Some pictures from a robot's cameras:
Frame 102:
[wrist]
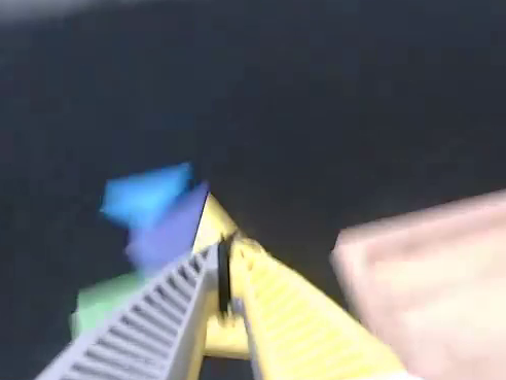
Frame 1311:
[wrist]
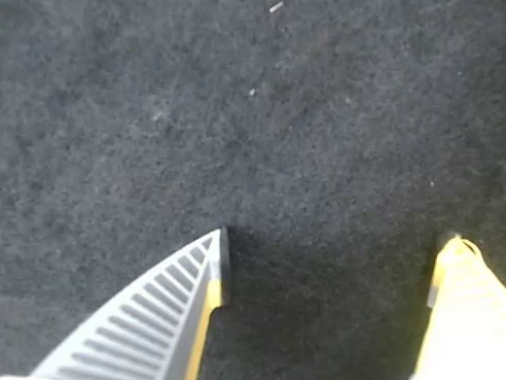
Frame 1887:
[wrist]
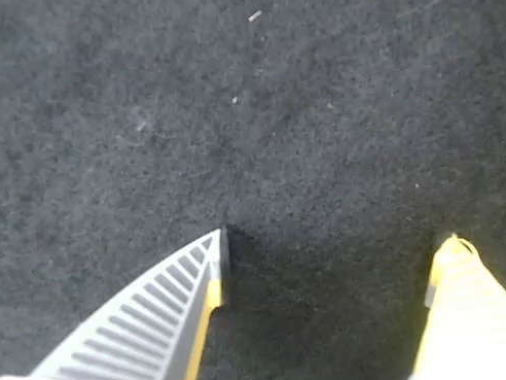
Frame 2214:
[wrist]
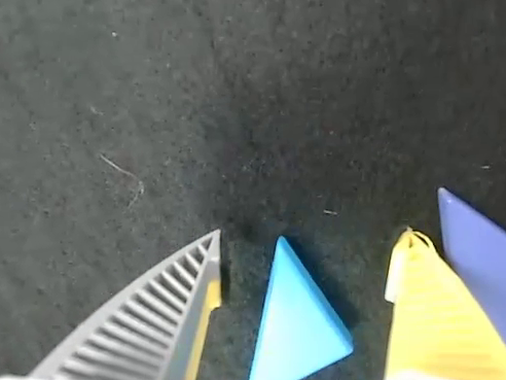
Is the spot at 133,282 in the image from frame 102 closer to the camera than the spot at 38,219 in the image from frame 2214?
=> no
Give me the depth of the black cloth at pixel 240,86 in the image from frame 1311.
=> 118 mm
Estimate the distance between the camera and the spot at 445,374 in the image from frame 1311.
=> 75 mm
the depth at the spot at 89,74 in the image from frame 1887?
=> 120 mm
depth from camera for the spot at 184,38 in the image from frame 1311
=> 116 mm
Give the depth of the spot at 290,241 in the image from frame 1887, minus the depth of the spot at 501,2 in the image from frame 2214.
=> 27 mm
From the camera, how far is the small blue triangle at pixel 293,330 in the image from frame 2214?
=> 122 mm
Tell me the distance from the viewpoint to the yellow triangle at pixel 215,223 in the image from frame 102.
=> 223 mm
